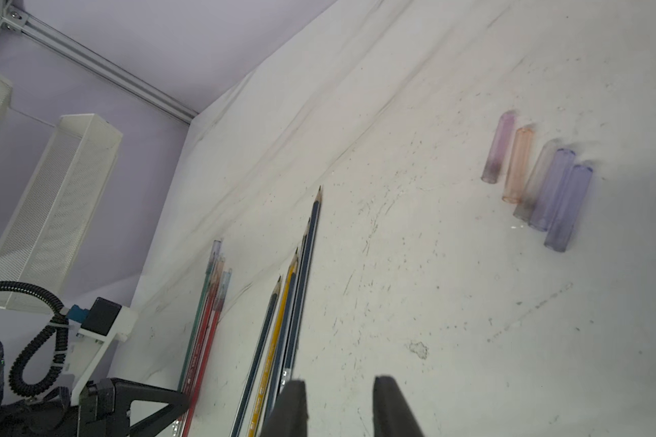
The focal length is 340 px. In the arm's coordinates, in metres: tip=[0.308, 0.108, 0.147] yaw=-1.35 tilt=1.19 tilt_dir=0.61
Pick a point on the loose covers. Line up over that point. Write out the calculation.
Loose covers: at (539, 178)
Going straight down, the gripper lands at: (517, 417)
Error right in the image ≈ 0.047 m
Error up in the image ≈ 0.118 m
Image right, in the arm's axes = (cos(yaw), sin(yaw)) = (cos(-1.35), sin(-1.35)) = (0.219, -0.976)
Image up, in the arm's axes = (-sin(yaw), cos(yaw)) = (0.976, 0.219)
Move = error right * image right + error up * image up = 0.047 * (0.219, -0.976) + 0.118 * (0.976, 0.219) = (0.125, -0.020) m
Target = tip + move = (0.308, 0.108) + (0.125, -0.020) = (0.433, 0.088) m
Length of the move = sqrt(0.125^2 + (-0.020)^2) = 0.127 m
Lined up already (within 0.02 m)? 0.127 >= 0.02, so no
